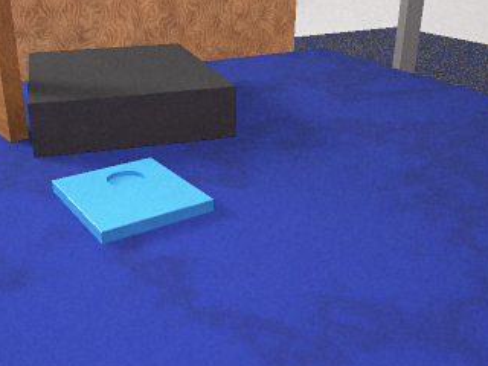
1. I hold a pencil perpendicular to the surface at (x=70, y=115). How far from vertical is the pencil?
about 90 deg
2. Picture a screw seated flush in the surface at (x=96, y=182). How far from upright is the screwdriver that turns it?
about 0 deg
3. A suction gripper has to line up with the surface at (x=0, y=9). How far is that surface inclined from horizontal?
about 89 deg
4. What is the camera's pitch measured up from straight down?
about 66 deg
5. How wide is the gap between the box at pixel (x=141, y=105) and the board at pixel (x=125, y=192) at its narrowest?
about 2.0 inches
